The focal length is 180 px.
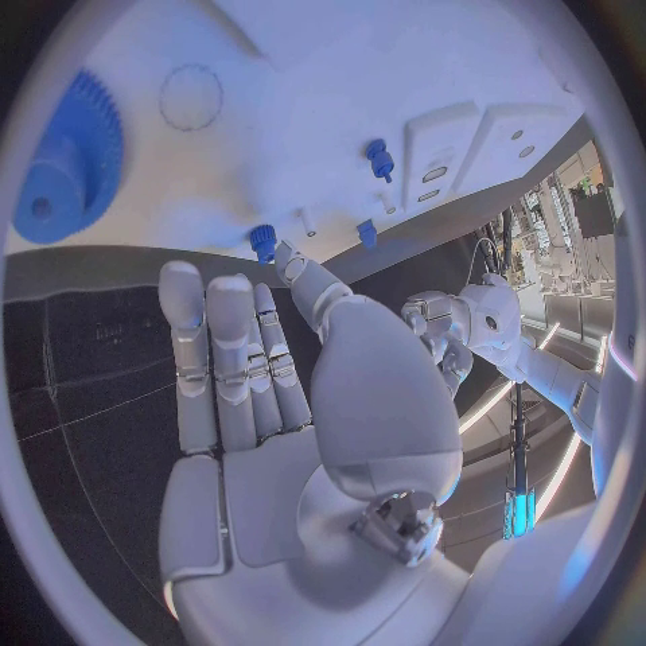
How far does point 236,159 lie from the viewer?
70mm

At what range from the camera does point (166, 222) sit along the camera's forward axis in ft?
0.263

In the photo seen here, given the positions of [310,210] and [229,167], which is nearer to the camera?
[229,167]

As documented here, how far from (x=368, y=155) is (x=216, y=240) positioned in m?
0.120

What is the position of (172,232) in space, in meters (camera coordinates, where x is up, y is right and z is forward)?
(0.047, -0.093, 0.090)

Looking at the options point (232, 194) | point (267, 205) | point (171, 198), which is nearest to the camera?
point (171, 198)

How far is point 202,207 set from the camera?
0.287 feet

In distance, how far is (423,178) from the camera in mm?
119

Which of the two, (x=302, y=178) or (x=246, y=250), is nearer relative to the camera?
(x=302, y=178)

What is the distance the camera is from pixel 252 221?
0.124 metres

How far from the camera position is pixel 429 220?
0.253 metres

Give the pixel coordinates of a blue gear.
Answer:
[70,160]

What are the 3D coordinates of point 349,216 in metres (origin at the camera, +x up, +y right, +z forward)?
(0.089, 0.034, 0.174)

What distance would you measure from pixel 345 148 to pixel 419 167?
6.4 cm

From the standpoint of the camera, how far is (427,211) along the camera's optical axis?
0.216 meters

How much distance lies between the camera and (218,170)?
0.071 metres

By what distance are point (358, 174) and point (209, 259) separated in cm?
13.9

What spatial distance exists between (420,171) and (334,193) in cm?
7.1
